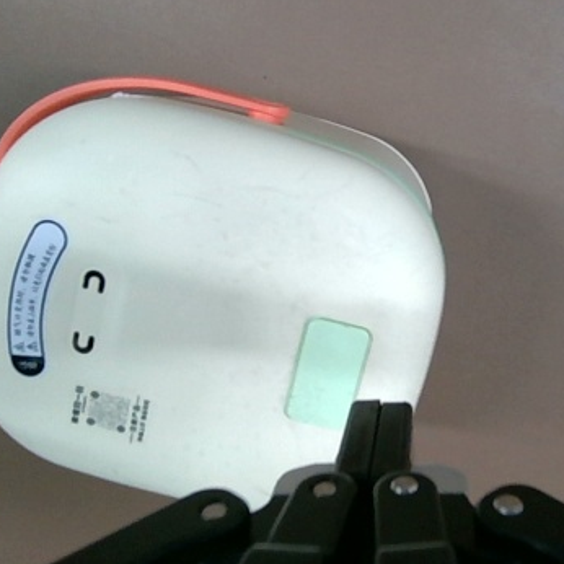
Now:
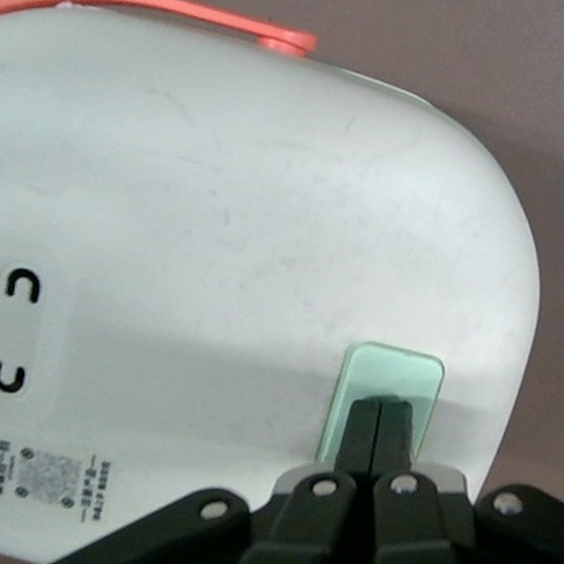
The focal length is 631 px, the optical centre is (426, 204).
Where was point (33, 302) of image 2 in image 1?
[100, 293]
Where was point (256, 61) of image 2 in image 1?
[245, 131]
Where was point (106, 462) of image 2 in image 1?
[147, 400]
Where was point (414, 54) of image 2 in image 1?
[380, 103]
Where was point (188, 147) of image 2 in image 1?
[200, 191]
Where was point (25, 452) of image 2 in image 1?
[93, 393]
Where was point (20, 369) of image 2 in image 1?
[91, 337]
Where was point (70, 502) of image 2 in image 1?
[123, 429]
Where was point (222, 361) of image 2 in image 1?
[223, 330]
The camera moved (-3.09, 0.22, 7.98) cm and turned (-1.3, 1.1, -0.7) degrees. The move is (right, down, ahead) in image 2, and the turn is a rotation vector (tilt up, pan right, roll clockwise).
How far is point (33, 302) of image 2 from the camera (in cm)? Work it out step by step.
Match in image 1: (100, 293)
Lens distortion: small
With the camera's turn undone = (100, 293) rotated by (1.3, -1.1, 0.7) degrees = (84, 275)
Shift in x = 84 - 33 = 51 px
Pixels from centre = 84 - 426 = -342 px
Depth = (focal length * move right - pixels from centre * move ahead) / shift = (631 * (-3.09) - (-342) * 7.98) / 51 = (-1949.79 - (-2729.16)) / 51 = 779.37 / 51 = 15.3 cm
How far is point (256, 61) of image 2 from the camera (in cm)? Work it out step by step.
Match in image 1: (245, 131)
Lens distortion: small
With the camera's turn undone = (245, 131) rotated by (1.3, -1.1, 0.7) degrees = (232, 114)
Shift in y = 114 - 61 = 53 px
Pixels from centre = 114 - 204 = -90 px
Depth = (focal length * move down - pixels from centre * move ahead) / shift = (631 * 0.22 - (-90) * 7.98) / 53 = (138.82 - (-718.2)) / 53 = 857.02 / 53 = 16.2 cm
